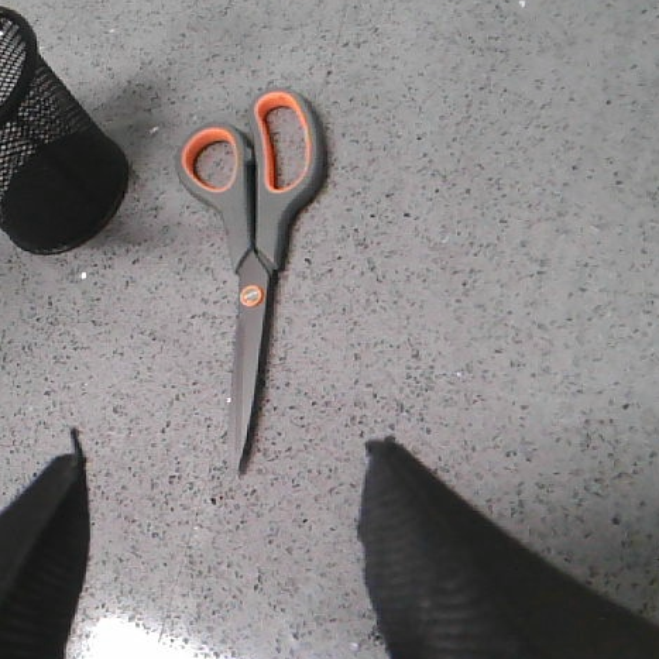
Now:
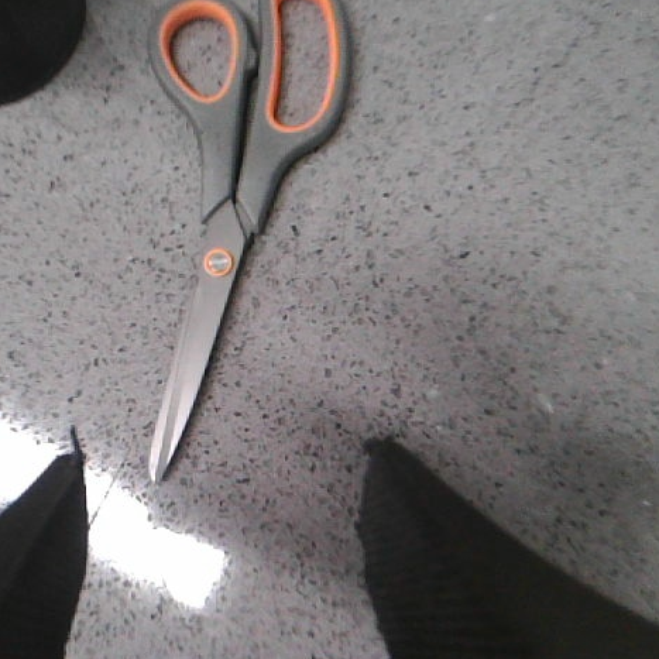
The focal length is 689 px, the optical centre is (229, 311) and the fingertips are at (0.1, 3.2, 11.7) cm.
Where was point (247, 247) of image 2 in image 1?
[273, 282]
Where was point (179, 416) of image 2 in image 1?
[244, 415]
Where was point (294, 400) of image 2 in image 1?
[334, 384]
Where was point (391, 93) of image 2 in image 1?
[359, 147]
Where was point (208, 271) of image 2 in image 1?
[244, 303]
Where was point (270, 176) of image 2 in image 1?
[278, 224]
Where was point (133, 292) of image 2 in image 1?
[196, 339]
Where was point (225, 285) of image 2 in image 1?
[259, 311]
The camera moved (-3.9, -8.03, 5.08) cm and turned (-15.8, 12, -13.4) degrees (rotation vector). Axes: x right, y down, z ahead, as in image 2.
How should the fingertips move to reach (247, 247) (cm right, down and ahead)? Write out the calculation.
Match in image 1: (273, 282)
Lens distortion: small
Without the rotation = (273, 282) rotated by (15.8, -12, 13.4) degrees = (156, 79)
Disparity in y = 79 - 247 = -168 px
Pixels from centre = 79 - 311 = -232 px
Depth = (focal length * move down - pixels from centre * move ahead) / disparity = (689 * (-8.03) - (-232) * 5.08) / (-168) = (-5532.67 - (-1178.56)) / (-168) = -4354.11 / (-168) = 25.9 cm
Right of the camera = (x - centre x) * depth / focal length = (247 - 229) * 25.9 / 689 = 0.7 cm
Down from the camera = (y - centre y) * depth / focal length = (247 - 311) * 25.9 / 689 = -2.4 cm
Offset = (right, down, depth) - fingertips = (0.7, -2.4, 25.9) - (0.1, 3.2, 11.7) = (0.6, -5.6, 14.2) cm
Would closing now pinch that exact spot? no
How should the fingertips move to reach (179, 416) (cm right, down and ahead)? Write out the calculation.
Match in image 1: (244, 415)
Lens distortion: small
Without the rotation = (244, 415) rotated by (15.8, -12, 13.4) degrees = (96, 208)
Disparity in y = 208 - 416 = -208 px
Pixels from centre = 208 - 311 = -103 px
Depth = (focal length * move down - pixels from centre * move ahead) / disparity = (689 * (-8.03) - (-103) * 5.08) / (-208) = (-5532.67 - (-523.24)) / (-208) = -5009.43 / (-208) = 24.1 cm
Right of the camera = (x - centre x) * depth / focal length = (179 - 229) * 24.1 / 689 = -1.7 cm
Down from the camera = (y - centre y) * depth / focal length = (416 - 311) * 24.1 / 689 = 3.7 cm
Offset = (right, down, depth) - fingertips = (-1.7, 3.7, 24.1) - (0.1, 3.2, 11.7) = (-1.8, 0.5, 12.4) cm
Would closing now pinch that exact spot? no
